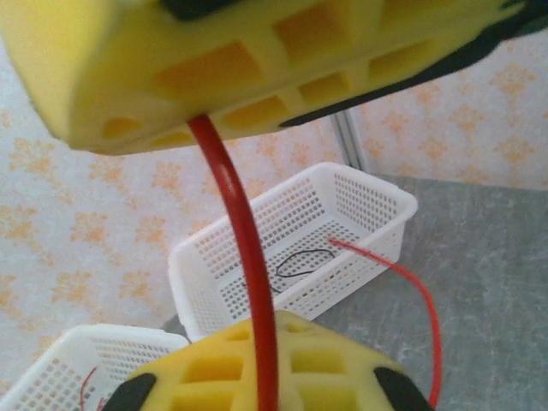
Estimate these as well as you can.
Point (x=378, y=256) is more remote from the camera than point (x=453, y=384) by 11.1 cm.
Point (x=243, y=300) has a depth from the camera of 56.5 cm.
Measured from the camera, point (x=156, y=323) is 59.8 cm away.
